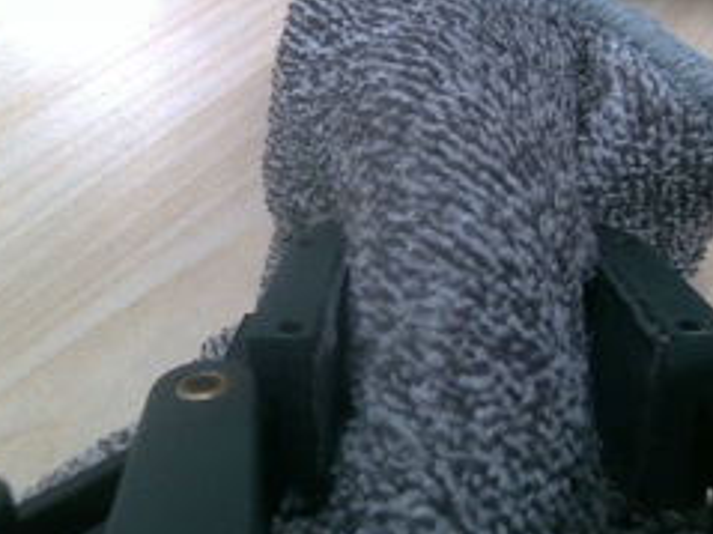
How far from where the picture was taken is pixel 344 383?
0.078 meters

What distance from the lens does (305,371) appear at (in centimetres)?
7.1

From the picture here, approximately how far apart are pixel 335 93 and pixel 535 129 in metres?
0.030

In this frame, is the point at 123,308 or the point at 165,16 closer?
the point at 123,308

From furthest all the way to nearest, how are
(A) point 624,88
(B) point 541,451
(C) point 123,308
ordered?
(C) point 123,308 → (A) point 624,88 → (B) point 541,451

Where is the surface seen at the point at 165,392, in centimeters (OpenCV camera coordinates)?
(-2.0, 1.3, 7.0)

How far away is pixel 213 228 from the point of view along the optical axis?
140mm

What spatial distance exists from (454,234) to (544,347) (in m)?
0.017

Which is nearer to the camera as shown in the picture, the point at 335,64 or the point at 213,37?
the point at 335,64

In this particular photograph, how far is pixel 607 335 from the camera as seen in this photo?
0.261 feet

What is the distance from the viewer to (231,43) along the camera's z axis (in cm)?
16.9

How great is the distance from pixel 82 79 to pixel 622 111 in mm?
131

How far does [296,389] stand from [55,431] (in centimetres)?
7.0

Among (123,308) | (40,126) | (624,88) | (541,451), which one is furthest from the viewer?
(40,126)

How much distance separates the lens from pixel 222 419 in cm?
6.6

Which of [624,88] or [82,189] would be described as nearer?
[624,88]

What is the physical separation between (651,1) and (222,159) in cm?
12.7

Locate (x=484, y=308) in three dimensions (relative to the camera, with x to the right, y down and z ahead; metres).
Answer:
(0.015, 0.005, 0.074)

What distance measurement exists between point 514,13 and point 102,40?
119mm

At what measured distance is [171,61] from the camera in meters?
0.166

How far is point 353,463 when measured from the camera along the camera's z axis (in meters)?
0.073

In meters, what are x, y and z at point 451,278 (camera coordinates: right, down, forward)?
(0.011, 0.001, 0.075)

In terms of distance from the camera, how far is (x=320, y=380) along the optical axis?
7.2 cm
